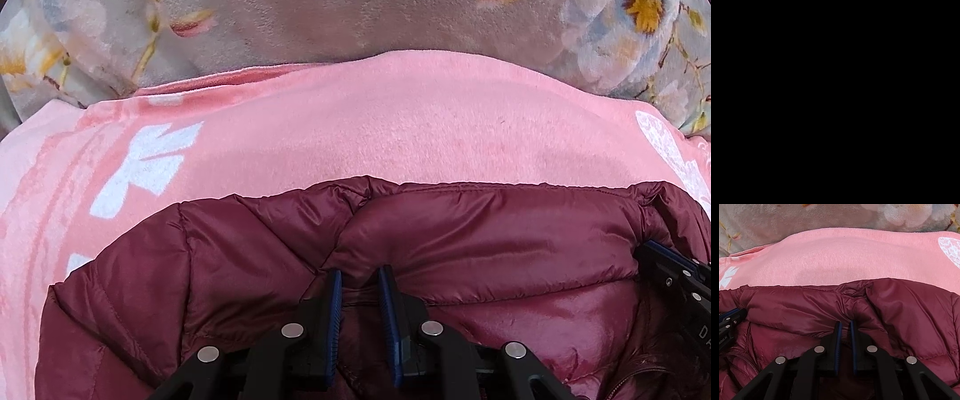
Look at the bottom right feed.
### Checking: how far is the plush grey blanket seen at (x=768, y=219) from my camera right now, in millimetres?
~199 millimetres.

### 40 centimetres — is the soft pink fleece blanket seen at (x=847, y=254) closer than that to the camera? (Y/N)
Y.

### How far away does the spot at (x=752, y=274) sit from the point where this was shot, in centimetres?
~21.3 centimetres.

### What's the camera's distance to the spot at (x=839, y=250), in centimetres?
~18.1 centimetres.

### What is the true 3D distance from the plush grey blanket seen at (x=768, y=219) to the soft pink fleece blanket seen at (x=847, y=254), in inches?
~7.9 inches.

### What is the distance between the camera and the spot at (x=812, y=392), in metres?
~0.047 metres.

